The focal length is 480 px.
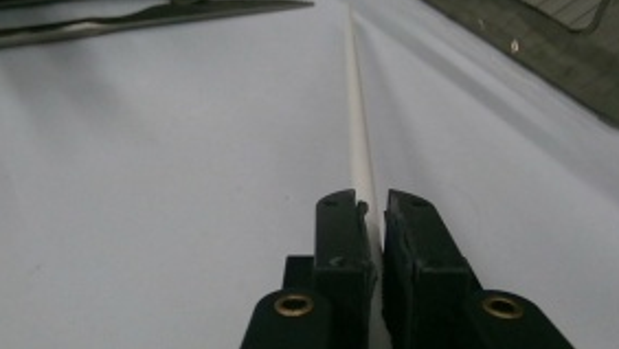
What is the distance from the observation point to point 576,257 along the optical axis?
174mm

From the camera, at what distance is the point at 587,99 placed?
8.12 inches

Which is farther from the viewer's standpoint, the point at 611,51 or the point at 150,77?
the point at 150,77

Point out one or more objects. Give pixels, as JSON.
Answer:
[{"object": "white chopstick", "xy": [358, 117]}]

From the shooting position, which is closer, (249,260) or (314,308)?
(314,308)

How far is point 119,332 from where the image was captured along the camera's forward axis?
180 millimetres

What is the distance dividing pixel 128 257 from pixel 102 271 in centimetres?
1.1

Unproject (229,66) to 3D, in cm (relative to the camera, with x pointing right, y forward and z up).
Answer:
(-4.2, 25.3, 5.6)

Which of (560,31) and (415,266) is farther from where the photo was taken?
(560,31)

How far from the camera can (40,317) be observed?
0.613 feet

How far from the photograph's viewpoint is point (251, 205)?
20.4cm

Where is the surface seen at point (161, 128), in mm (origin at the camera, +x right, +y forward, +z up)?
(-72, 234, 22)

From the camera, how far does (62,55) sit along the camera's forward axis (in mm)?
274

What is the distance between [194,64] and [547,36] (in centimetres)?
17.2

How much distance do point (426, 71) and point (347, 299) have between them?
182 millimetres

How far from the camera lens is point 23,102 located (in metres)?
0.256

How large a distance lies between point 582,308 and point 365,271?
129 millimetres

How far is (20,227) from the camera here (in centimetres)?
21.2
